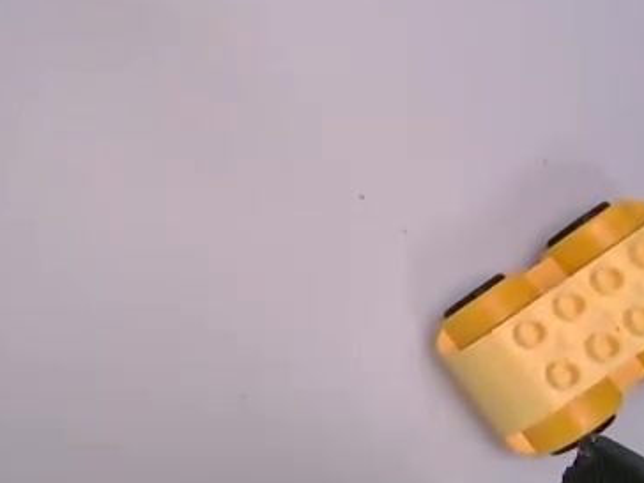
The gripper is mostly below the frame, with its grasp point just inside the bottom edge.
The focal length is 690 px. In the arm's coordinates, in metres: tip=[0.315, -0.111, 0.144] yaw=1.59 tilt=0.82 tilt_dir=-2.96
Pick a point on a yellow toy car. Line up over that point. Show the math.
Yellow toy car: pixel (623, 303)
Where the gripper would land: (307, 474)
Gap right in the image ≈ 0.108 m
Gap up in the image ≈ 0.051 m
Image right, in the arm's axes = (cos(yaw), sin(yaw)) = (cos(1.59), sin(1.59)) = (-0.019, 1.000)
Image up, in the arm's axes = (-sin(yaw), cos(yaw)) = (-1.000, -0.019)
Move = gap right · image right + gap up · image up = 0.108 · (-0.019, 1.000) + 0.051 · (-1.000, -0.019) = (-0.053, 0.107) m
Goal = tip + move = (0.315, -0.111) + (-0.053, 0.107) = (0.262, -0.004) m
Distance to move = √((-0.053)² + 0.107²) = 0.119 m
Lined up before the move (within 0.02 m)? 0.119 ≥ 0.02, so no
